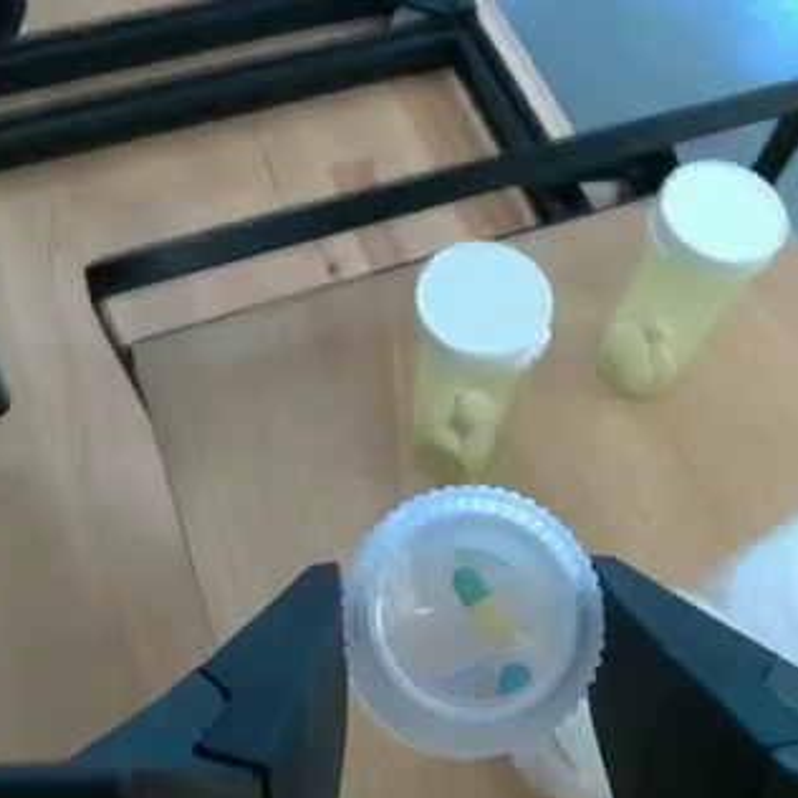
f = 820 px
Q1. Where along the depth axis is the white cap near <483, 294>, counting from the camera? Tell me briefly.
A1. Close to 15.9cm.

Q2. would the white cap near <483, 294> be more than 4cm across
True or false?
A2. false

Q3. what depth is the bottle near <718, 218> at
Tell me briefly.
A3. Its depth is about 16.7cm.

